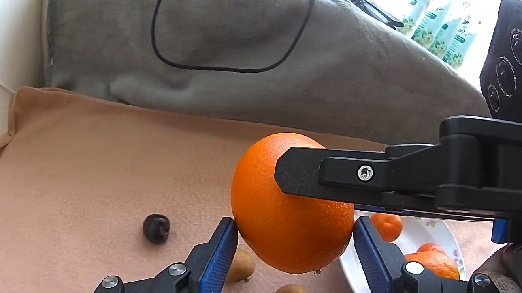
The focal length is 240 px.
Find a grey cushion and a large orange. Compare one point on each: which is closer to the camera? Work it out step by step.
Grey cushion: pixel (352, 78), depth ~ 28.4 cm
Large orange: pixel (297, 233), depth ~ 9.7 cm
Compare the depths: 9.7 < 28.4
Closer to the camera: large orange
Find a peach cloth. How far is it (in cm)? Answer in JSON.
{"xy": [106, 174], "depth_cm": 18.5}
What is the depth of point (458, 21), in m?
0.427
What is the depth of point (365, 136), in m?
0.376
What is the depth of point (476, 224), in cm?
35.0
